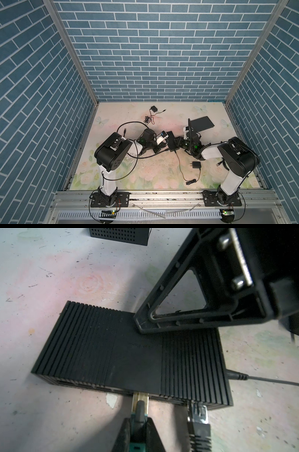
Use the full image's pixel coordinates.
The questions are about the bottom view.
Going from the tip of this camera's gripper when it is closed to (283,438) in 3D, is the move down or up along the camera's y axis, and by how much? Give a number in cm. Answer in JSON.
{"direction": "down", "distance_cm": 1.9}

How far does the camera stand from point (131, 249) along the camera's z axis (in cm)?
22.0

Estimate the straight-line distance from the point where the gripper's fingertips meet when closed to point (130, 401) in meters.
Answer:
0.017

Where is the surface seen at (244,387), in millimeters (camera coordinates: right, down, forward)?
(91, 44, 129)

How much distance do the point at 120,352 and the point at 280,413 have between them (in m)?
0.153

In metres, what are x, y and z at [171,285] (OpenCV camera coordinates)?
(0.014, -0.034, 0.090)

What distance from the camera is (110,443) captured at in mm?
85

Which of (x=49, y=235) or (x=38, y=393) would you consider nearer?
(x=38, y=393)

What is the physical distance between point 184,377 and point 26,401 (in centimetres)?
12.6

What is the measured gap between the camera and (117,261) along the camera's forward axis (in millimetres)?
196

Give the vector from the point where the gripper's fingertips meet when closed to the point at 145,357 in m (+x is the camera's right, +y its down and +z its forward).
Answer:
(0.007, -0.044, 0.011)

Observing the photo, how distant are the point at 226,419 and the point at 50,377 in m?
0.144

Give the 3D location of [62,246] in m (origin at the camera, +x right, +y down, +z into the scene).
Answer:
(-0.138, -0.138, 0.196)

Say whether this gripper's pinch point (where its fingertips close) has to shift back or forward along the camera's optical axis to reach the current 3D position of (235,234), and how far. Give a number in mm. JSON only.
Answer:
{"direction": "back", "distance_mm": 28}

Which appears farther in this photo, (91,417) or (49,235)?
(49,235)

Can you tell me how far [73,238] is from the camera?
0.211m

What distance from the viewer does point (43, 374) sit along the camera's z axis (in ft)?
0.257

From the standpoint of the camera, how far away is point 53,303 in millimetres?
139

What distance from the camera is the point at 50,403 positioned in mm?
90

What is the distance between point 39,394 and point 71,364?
0.041 metres

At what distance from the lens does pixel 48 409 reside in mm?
87

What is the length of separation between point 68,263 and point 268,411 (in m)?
0.282

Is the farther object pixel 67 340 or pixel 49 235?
pixel 49 235

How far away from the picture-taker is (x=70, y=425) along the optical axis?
0.085 m

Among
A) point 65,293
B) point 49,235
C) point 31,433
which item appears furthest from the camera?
point 49,235

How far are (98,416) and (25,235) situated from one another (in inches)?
11.23

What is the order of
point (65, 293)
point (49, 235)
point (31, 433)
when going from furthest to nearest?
point (49, 235) > point (65, 293) > point (31, 433)
